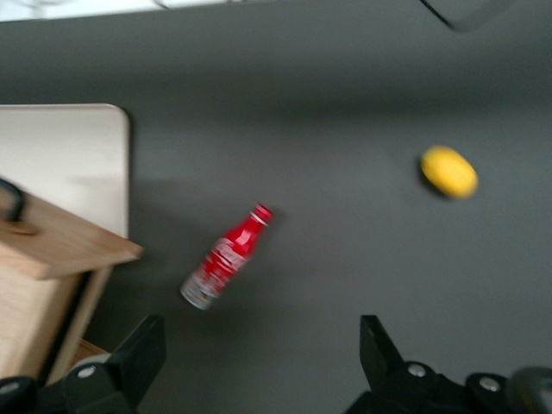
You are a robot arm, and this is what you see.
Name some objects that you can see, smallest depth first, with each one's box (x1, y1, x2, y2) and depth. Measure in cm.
- yellow lemon: [421, 146, 478, 198], 48.5 cm
- red coca-cola bottle: [180, 204, 273, 310], 52.5 cm
- white board: [0, 104, 129, 237], 56.9 cm

